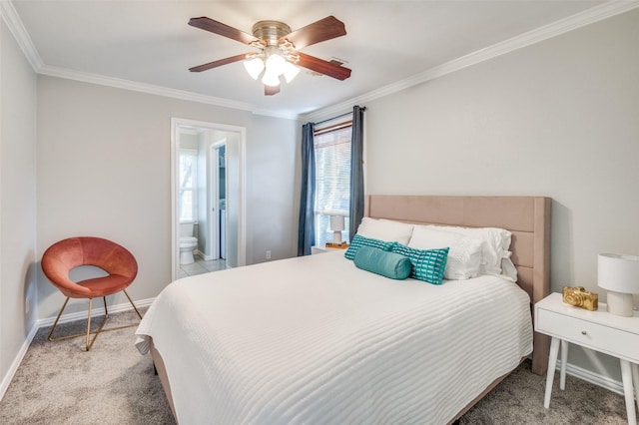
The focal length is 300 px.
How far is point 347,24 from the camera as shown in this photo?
2113mm

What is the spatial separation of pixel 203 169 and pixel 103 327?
3.56 metres

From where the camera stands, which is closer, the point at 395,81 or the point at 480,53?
the point at 480,53

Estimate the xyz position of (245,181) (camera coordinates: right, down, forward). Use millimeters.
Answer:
(-1042, -441, 4172)

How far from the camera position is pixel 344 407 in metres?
1.05

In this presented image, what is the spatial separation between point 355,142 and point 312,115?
123cm

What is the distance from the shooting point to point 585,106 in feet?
6.75

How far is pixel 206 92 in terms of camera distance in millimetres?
3555

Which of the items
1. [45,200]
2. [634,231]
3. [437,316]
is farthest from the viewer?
[45,200]

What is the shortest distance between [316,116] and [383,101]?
1323 mm

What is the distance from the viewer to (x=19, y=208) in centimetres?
235

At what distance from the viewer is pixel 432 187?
2.98 metres

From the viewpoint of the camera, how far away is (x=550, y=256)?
2.22m

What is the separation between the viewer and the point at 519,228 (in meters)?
2.26

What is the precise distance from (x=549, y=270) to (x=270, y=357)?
220 centimetres

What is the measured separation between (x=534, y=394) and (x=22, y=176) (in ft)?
13.5

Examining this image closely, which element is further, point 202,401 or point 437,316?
point 437,316

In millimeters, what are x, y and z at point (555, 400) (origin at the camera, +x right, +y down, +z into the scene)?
(1497, 1193, 1888)

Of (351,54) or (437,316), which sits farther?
(351,54)

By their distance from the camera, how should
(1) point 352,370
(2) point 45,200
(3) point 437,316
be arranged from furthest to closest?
(2) point 45,200
(3) point 437,316
(1) point 352,370

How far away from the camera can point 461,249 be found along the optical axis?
2.19m

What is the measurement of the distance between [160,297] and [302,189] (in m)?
2.80

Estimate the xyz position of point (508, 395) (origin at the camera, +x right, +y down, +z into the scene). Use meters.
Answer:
(1.22, 1.19, 1.93)
